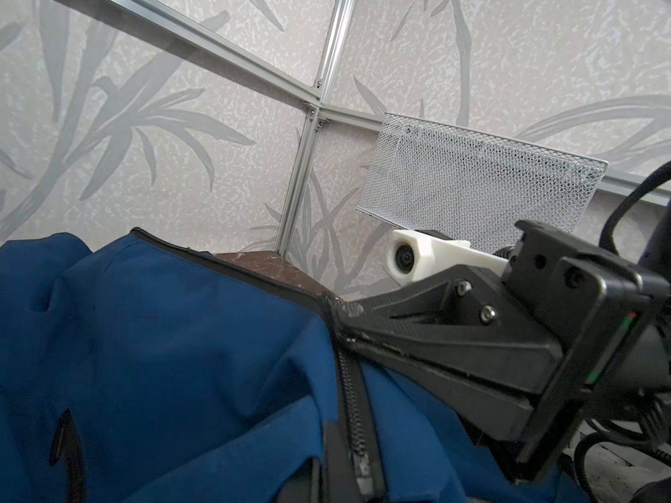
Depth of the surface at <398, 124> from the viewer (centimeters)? 65.4
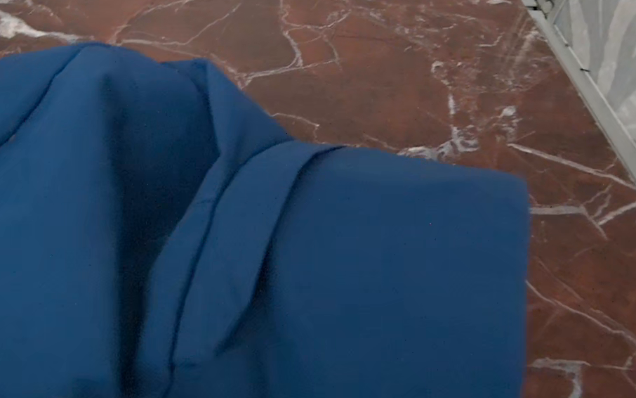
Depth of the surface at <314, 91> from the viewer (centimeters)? 34.1
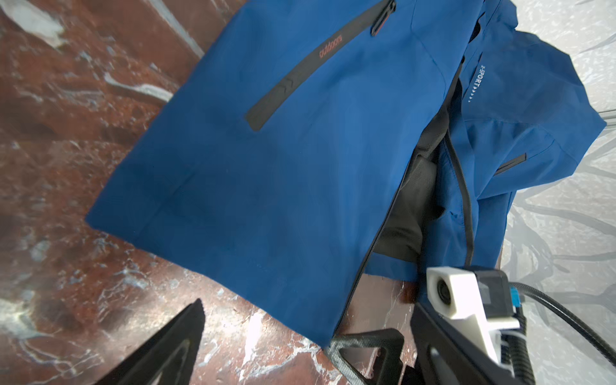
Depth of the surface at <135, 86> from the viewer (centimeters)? 11.8
